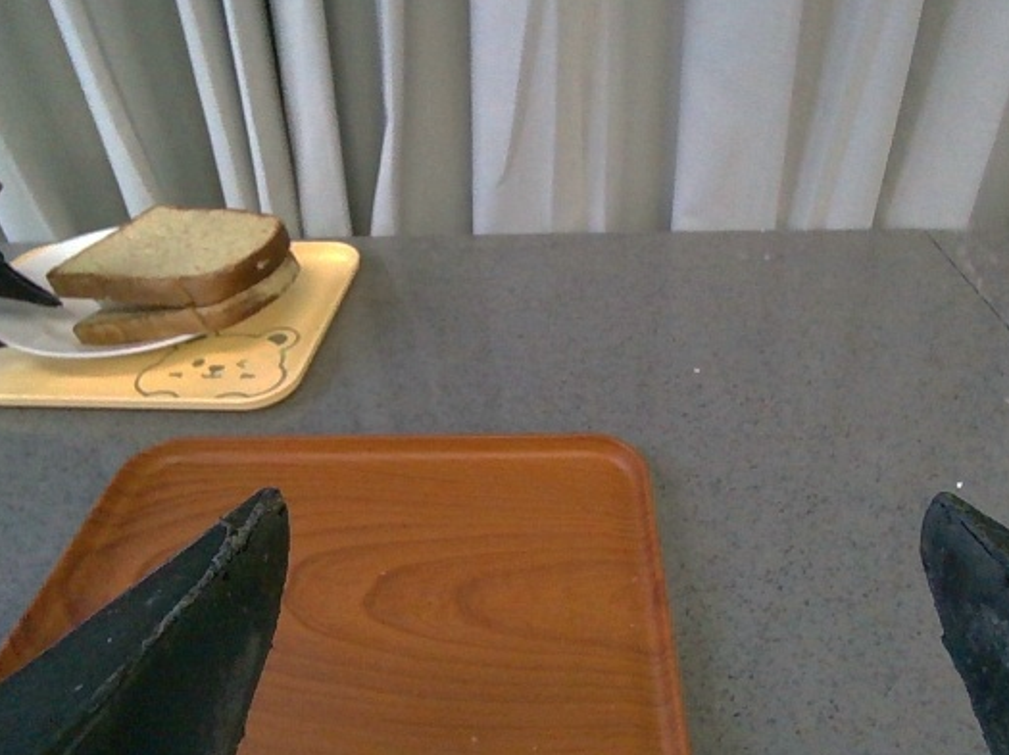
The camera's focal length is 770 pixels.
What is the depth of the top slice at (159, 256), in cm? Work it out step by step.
True span ≈ 15.1 cm
Edges: (73, 256), (285, 256)
Span in the image = 285 - 73 = 212 px
Depth = focal length · true span / span in the image = 770 · 15.1 / 212 = 54.8 cm
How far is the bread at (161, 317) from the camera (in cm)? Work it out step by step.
True span ≈ 15.0 cm
Edges: (82, 341), (293, 280)
Span in the image = √((293 - 82)² + (341 - 280)²) = 220 px
Depth = focal length · true span / span in the image = 770 · 15.0 / 220 = 52.5 cm
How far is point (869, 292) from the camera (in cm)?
61.7
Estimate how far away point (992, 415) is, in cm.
48.9
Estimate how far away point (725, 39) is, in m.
0.60
